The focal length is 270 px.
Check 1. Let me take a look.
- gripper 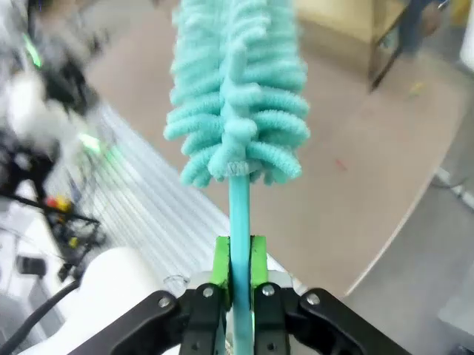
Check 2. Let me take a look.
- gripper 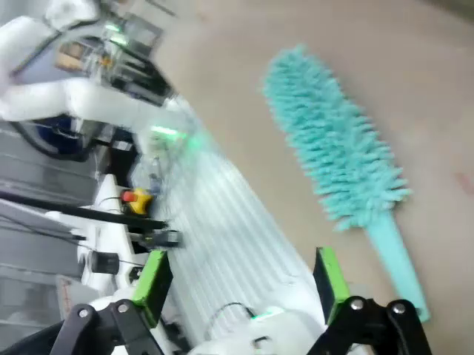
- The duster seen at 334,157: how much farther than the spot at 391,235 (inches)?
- 2.1 in
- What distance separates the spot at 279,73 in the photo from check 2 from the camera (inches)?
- 15.8 in
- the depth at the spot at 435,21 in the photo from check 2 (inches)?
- 10.5 in
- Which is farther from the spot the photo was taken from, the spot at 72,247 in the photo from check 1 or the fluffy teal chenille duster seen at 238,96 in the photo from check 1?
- The spot at 72,247 in the photo from check 1
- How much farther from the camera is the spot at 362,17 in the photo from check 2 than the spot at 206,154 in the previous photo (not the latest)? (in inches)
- 9.3 in
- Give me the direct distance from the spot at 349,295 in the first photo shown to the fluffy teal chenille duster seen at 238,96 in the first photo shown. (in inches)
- 54.0 in
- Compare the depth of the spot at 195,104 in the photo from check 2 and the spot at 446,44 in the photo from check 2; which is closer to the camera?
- The spot at 446,44 in the photo from check 2
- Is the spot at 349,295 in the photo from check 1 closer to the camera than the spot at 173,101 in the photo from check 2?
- No
